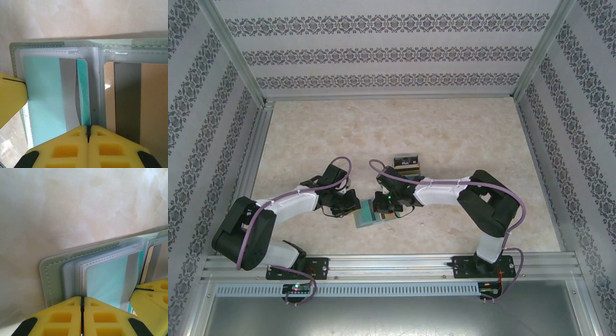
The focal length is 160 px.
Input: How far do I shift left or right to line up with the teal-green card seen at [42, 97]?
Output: 35 mm left.
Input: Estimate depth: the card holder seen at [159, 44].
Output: ~64 mm.
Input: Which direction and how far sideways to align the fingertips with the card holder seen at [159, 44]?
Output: 29 mm right.
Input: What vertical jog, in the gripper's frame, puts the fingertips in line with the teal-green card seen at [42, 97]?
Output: 6 mm up.
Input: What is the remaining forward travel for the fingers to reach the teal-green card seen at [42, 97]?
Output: ~30 mm.
